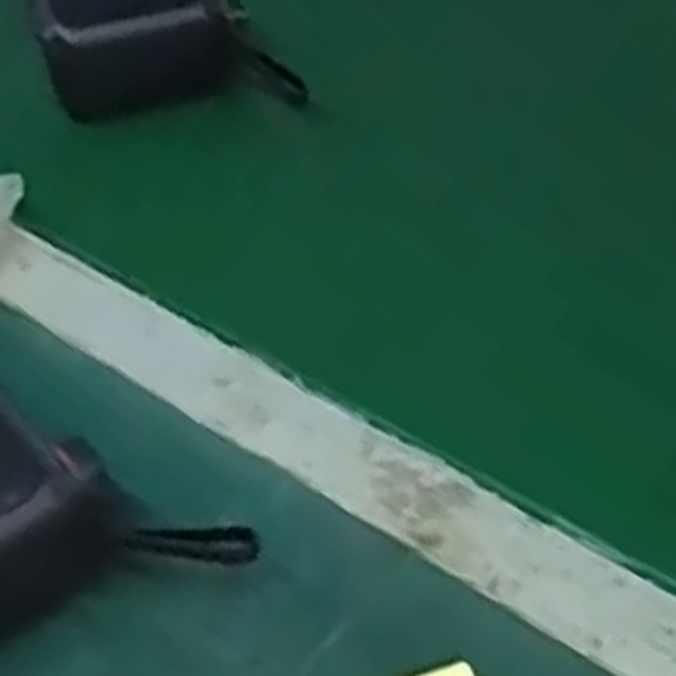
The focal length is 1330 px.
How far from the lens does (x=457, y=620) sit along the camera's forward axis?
1.515 ft

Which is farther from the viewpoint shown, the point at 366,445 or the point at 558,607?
the point at 366,445

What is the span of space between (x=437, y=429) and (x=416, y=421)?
0.016 m

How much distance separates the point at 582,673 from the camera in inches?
17.48

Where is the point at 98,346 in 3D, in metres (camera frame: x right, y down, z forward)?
(-0.099, 0.003, 0.565)

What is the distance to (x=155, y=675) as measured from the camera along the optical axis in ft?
1.498

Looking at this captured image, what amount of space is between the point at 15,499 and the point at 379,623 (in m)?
0.130

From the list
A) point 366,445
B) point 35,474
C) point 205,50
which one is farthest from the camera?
point 205,50

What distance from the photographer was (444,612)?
0.464m

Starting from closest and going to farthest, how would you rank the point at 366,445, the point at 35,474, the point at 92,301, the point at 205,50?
the point at 35,474
the point at 366,445
the point at 92,301
the point at 205,50

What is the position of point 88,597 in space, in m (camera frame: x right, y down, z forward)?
(-0.085, 0.089, 0.469)

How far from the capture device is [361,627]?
1.527ft

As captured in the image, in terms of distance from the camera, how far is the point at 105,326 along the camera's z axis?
0.575 m

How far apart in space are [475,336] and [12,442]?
1.602 feet

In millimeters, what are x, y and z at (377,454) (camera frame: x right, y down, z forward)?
(16, 45, 519)

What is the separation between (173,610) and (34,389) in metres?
0.108

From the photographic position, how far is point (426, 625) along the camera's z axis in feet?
1.520

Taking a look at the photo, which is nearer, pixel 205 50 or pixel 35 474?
pixel 35 474

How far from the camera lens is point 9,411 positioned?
0.487 m

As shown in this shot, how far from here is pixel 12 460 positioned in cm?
45.6

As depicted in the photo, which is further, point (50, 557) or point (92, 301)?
point (92, 301)

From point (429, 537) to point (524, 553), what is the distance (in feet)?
0.116

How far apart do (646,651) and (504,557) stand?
63 mm
